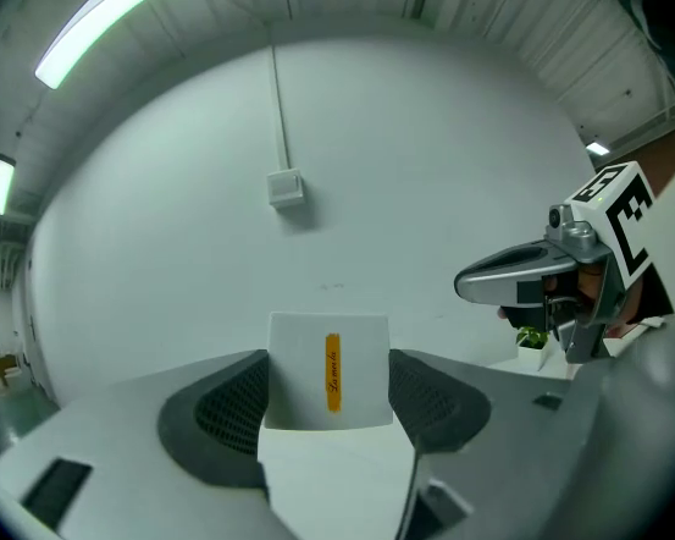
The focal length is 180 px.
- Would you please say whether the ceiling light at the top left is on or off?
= Switched on
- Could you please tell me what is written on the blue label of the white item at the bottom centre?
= The label is actually orange rather than blue, and its dark lettering is hard to read with certainty.
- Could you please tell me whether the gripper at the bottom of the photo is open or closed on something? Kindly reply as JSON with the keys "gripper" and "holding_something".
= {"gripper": "closed on an object", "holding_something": true}
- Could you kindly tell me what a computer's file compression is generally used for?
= Making files smaller
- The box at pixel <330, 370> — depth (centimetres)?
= 9.1
